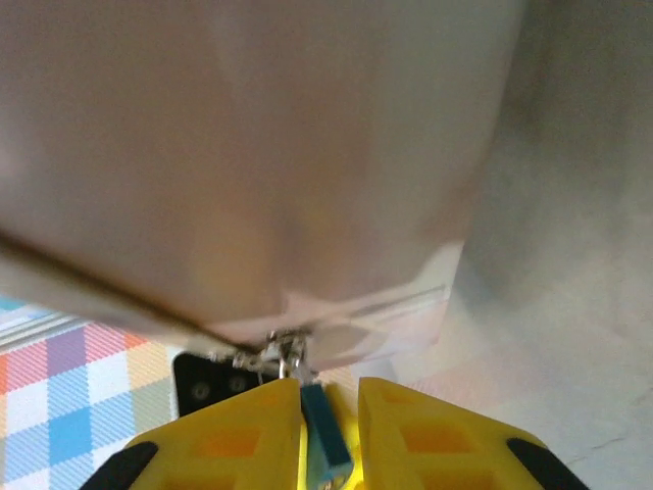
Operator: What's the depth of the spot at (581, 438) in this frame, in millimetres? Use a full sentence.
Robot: From the viewpoint of this photo, the spot at (581, 438) is 157 millimetres away.
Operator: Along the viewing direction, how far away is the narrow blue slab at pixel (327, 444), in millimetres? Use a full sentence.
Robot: The narrow blue slab at pixel (327, 444) is at a depth of 103 millimetres.
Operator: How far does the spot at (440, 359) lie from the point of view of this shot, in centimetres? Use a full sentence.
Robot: Relative to the camera, the spot at (440, 359) sits at a depth of 34.2 centimetres.
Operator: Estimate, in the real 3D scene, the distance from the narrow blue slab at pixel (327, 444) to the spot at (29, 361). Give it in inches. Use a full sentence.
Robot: The distance of the narrow blue slab at pixel (327, 444) from the spot at (29, 361) is about 40.2 inches.
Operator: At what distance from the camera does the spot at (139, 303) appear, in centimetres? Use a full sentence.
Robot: The distance between the lens and the spot at (139, 303) is 8.5 centimetres.
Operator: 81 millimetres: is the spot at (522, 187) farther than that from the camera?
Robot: Yes.
